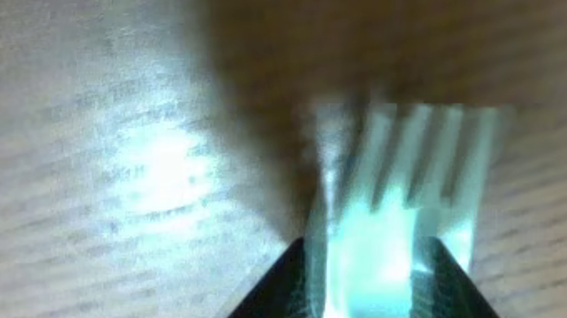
gripper-frame vertical shift to the white fork (millimetres; use signs: + is up):
24
the white fork camera depth (millimetres):
89
